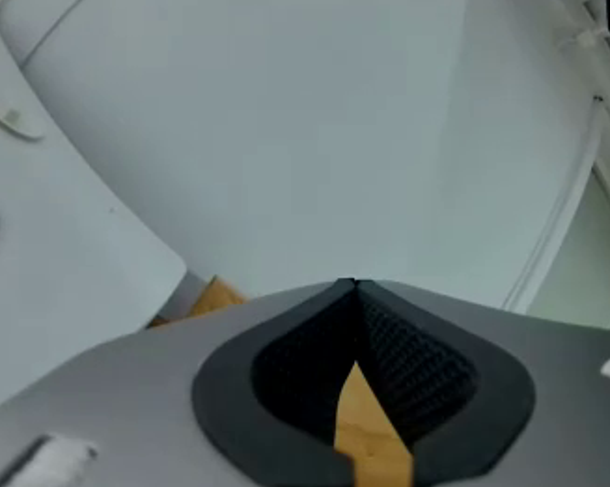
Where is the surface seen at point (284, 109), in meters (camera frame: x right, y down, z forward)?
(-0.072, -0.398, 0.778)

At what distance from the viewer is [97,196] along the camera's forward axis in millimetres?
553

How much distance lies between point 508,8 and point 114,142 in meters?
1.664

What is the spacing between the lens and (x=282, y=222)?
88.5 cm

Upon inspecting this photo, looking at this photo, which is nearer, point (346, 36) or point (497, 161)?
point (346, 36)

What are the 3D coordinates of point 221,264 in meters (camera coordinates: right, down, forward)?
(-0.259, 0.069, 0.897)

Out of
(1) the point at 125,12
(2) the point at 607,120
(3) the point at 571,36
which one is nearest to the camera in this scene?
(1) the point at 125,12

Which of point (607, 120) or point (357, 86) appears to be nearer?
point (357, 86)

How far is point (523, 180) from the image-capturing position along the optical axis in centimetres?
99.3

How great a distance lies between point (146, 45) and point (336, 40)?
0.610 m

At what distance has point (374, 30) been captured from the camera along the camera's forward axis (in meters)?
0.725

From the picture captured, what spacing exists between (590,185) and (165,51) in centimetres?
248.9

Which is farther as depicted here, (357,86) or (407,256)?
(407,256)

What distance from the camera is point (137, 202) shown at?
0.803 m

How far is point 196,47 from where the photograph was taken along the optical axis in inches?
26.98

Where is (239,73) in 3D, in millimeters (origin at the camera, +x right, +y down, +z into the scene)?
(-213, -491, 727)

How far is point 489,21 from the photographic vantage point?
749 mm

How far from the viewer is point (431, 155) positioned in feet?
2.923

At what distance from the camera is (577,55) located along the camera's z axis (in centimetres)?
81.3

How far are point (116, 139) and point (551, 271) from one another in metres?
2.278

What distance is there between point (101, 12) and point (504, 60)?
1558mm

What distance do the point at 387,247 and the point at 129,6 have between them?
1.178 metres

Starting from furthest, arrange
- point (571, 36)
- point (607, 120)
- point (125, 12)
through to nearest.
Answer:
point (607, 120)
point (571, 36)
point (125, 12)
